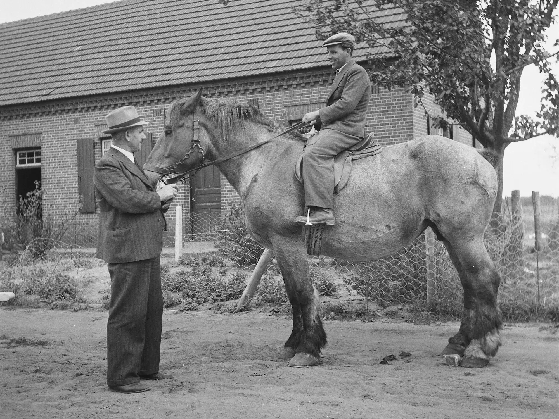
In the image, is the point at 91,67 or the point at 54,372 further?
the point at 91,67

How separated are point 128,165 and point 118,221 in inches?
18.4

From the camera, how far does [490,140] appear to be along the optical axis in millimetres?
8984

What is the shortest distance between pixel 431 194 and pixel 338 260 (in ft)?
14.9

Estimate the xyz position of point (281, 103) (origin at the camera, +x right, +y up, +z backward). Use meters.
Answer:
(0.06, 2.83, -14.48)

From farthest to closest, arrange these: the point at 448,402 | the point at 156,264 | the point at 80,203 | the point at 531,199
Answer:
the point at 80,203
the point at 531,199
the point at 156,264
the point at 448,402

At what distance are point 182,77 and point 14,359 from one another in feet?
37.8

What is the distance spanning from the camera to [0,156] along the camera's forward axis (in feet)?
60.5

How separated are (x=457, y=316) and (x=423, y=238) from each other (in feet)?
4.42

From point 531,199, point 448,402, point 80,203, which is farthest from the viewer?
point 80,203

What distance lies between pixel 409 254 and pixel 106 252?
459cm

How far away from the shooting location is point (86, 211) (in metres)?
16.8

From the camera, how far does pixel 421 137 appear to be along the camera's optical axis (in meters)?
5.09

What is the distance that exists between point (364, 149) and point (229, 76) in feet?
34.0

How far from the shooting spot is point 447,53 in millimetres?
8203

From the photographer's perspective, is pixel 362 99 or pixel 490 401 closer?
pixel 490 401

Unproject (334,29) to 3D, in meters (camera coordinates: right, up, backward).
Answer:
(0.94, 3.10, -9.38)

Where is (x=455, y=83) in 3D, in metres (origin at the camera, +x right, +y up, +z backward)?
(2.70, 1.93, -8.34)

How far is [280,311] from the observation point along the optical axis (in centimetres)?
758

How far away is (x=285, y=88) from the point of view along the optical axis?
1440 centimetres

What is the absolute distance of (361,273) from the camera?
7793mm

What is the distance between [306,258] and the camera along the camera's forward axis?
5027 mm

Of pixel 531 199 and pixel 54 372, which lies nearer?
pixel 54 372
